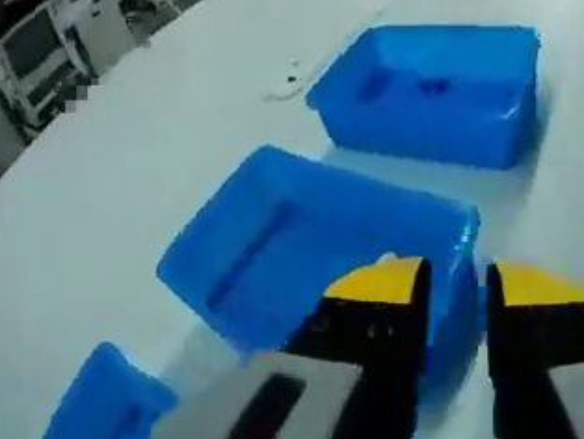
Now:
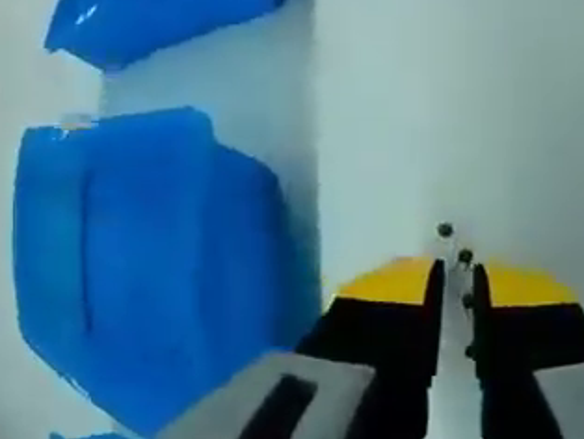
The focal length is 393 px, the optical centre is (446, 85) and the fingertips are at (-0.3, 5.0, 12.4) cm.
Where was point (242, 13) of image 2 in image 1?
[477, 161]
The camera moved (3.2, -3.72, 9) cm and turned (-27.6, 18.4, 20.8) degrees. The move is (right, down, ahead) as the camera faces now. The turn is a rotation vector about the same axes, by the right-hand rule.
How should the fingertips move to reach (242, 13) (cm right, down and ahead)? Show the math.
Match in image 1: (477, 161)
Lens distortion: too large to triangulate
Depth by eye ≈ 17.2 cm
Right of the camera ≈ -10.0 cm
Down from the camera ≈ -3.5 cm
From the fingertips = (right, down, depth) - fingertips = (-10.0, -3.5, 17.2) - (-0.3, 5.0, 12.4) = (-9.7, -8.5, 4.8) cm
Between the fingers? no
